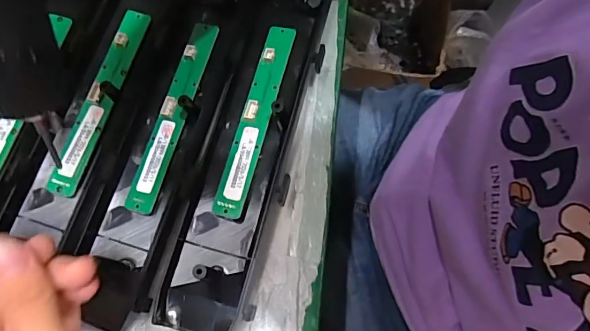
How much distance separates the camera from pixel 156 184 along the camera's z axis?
0.265 meters

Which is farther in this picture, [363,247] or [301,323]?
[363,247]

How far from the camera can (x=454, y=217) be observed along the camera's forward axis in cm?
33.7

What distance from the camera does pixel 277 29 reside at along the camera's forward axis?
0.300 m

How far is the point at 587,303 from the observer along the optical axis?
0.221 meters

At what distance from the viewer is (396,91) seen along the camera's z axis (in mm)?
535

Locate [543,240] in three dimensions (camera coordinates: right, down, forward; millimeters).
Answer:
(125, 38, 234)

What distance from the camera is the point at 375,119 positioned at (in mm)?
502

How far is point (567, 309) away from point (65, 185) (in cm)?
29.0

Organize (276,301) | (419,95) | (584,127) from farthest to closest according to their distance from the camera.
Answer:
(419,95)
(276,301)
(584,127)

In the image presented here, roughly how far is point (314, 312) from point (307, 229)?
5.0 cm

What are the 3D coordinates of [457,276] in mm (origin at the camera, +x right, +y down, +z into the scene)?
(121, 83, 341)

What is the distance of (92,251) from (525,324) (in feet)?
0.836

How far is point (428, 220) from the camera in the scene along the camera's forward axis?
1.248 feet

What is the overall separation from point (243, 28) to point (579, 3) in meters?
0.196

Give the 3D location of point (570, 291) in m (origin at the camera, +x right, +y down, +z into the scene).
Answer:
(0.133, 0.061, 0.226)

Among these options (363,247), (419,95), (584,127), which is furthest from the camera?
(419,95)

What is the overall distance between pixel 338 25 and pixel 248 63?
79 mm

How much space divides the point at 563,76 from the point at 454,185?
4.92 inches

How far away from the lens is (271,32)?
301 millimetres

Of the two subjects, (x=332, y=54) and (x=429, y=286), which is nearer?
(x=332, y=54)

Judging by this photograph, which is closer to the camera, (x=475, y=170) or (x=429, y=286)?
(x=475, y=170)

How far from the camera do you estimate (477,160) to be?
307 mm
